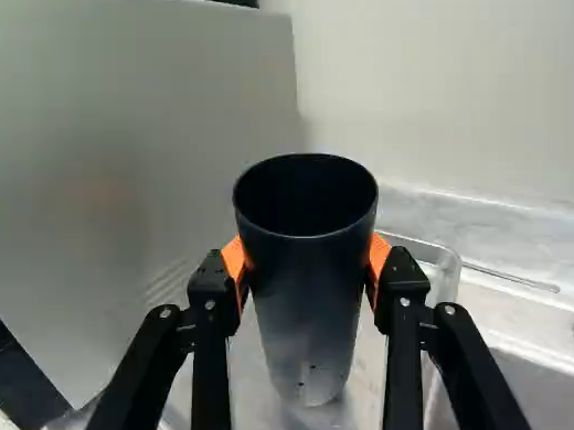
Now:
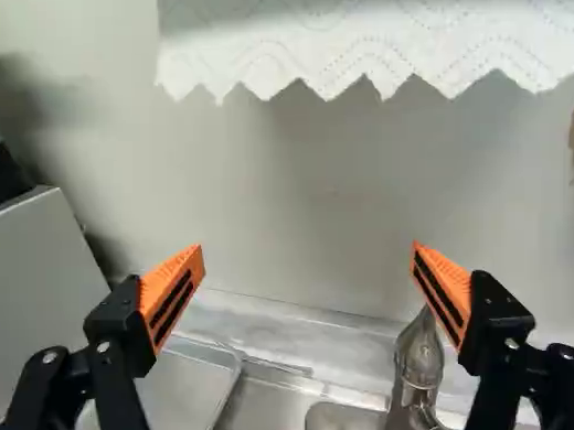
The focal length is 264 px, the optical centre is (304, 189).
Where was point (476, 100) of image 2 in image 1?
out of view
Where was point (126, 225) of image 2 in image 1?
[320, 95]
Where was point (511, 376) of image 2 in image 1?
on the gripper
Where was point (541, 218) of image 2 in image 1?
out of view
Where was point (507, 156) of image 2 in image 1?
out of view
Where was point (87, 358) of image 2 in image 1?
on the gripper
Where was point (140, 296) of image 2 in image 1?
moved
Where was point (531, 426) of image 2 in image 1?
out of view
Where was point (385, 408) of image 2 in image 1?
out of view
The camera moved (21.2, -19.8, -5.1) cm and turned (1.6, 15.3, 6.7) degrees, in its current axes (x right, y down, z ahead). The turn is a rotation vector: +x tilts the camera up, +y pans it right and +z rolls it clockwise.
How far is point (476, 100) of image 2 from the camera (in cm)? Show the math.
Match in image 1: out of view, so can't triangulate
Estimated depth ≈ 25.2 cm
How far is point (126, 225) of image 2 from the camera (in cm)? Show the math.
Match in image 1: (320, 95)
Lens distortion: small
With the camera's turn undone = (320, 95) rotated by (-1.6, -15.3, -6.7) degrees = (238, 104)
Shift in y = 104 − 225 = -121 px
Pixels from centre = 104 − 189 = -85 px
Depth = (focal length × move down − pixels from centre × move ahead) / shift = (264 × (-19.8) − (-85) × (-5.1)) / (-121) = (-5227.2 − 433.5) / (-121) = -5660.7 / (-121) = 46.8 cm
